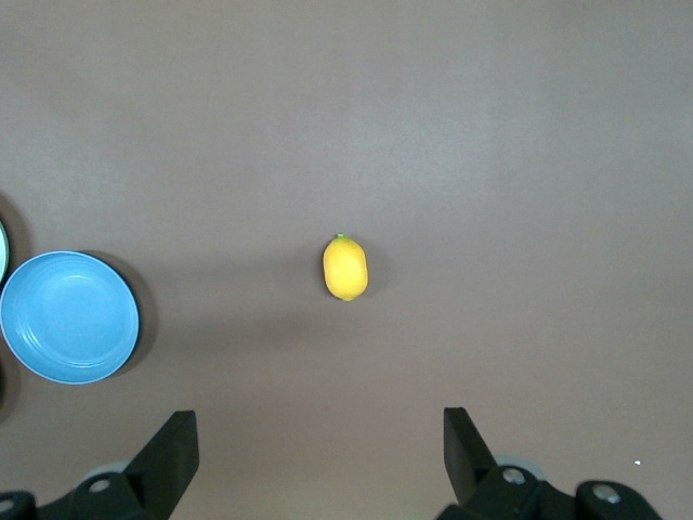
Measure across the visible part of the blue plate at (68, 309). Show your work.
Physical size ≈ 19.4 cm
Opposite edges: (69, 251), (69, 382)
Size in the image = 382 − 251 = 131 px
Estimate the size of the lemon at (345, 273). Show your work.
Physical size ≈ 9.4 cm
Opposite edges: (340, 233), (349, 301)
Size in the image = √((349 − 340)² + (301 − 233)²) = 69 px
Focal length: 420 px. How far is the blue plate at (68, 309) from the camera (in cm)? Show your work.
Distance from the camera = focal length × physical size / size in the image = 420 × 19.4 / 131 = 62.2 cm
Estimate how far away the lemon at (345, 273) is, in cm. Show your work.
Distance from the camera = focal length × physical size / size in the image = 420 × 9.4 / 69 = 57.2 cm
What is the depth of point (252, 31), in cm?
56.8
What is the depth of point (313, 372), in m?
0.633
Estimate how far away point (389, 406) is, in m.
0.641
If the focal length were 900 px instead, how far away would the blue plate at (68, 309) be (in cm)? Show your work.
Distance from the camera = focal length × physical size / size in the image = 900 × 19.4 / 131 = 133.3 cm
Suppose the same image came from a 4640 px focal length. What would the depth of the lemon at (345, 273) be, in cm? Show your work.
Distance from the camera = focal length × physical size / size in the image = 4640 × 9.4 / 69 = 632.1 cm
